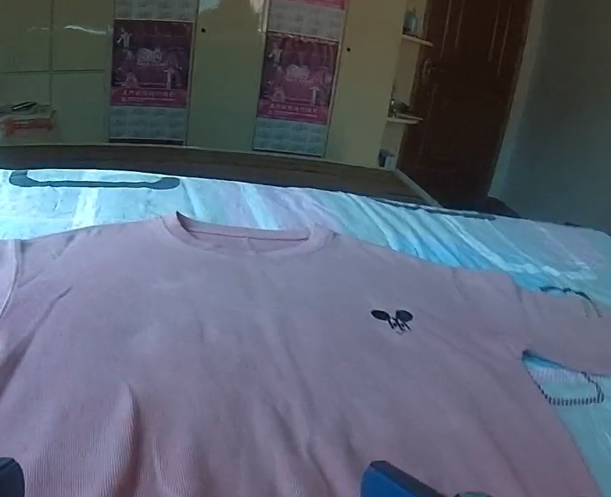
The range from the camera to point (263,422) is 0.36 m.
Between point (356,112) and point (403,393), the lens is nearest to point (403,393).
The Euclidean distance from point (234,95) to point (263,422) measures 2.48 m.
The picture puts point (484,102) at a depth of 3.57 m.
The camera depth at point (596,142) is 2.92 m.
